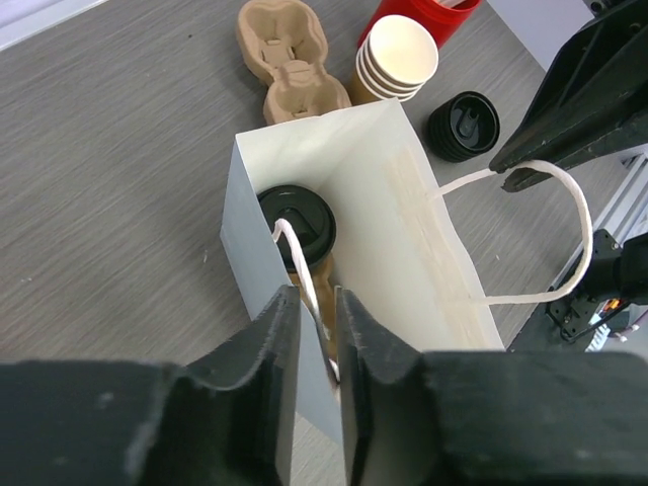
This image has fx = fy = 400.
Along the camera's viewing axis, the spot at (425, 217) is 27.9 cm out.
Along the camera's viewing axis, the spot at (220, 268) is 46.9 cm out.
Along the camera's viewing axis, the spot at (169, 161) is 47.7 cm out.
